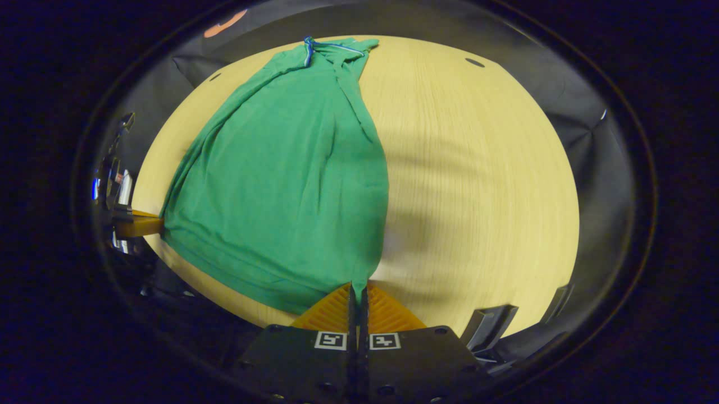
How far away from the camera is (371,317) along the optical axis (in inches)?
3.45

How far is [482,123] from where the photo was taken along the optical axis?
16.6 cm

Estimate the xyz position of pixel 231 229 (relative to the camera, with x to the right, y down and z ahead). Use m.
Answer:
(-0.127, 0.025, 0.141)

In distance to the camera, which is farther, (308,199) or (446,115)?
(446,115)

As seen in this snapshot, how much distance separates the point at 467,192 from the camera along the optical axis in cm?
14.5

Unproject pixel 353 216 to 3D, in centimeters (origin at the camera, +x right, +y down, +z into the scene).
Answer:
(-0.7, 0.9, 14.4)

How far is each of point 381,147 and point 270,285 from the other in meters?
0.18

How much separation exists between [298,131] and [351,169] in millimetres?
82

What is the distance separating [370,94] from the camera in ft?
0.61

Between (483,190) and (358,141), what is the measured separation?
0.437 ft

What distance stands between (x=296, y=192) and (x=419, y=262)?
12.3cm

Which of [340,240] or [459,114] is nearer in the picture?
[340,240]

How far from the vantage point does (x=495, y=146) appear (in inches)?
6.16

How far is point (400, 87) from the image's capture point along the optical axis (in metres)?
0.19

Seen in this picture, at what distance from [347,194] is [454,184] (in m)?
0.10

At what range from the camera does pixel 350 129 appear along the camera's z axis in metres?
0.16

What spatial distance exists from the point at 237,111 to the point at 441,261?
0.34m

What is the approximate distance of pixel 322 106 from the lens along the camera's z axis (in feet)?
0.58

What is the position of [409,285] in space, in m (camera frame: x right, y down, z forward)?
(0.039, 0.072, 0.130)

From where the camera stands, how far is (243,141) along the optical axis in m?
0.17

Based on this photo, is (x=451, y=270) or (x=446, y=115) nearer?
(x=451, y=270)
